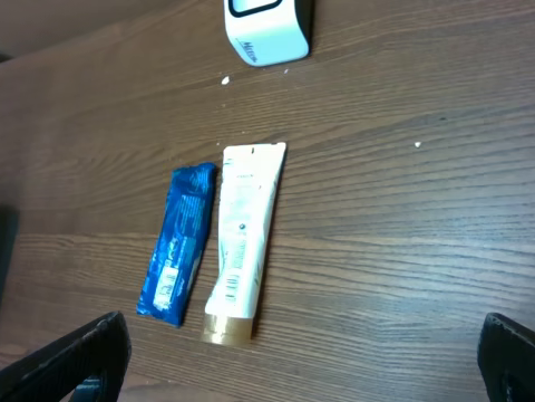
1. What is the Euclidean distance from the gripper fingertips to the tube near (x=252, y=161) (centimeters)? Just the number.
32.4
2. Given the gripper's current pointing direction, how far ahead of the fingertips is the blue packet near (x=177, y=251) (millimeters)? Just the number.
261
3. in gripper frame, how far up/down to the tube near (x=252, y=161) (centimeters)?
down 5.8
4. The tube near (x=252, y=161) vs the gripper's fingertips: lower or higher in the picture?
higher
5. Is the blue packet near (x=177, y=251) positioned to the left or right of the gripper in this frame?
left
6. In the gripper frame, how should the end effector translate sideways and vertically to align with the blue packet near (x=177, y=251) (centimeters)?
left 13.7; down 14.4
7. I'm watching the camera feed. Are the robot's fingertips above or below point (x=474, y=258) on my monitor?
below
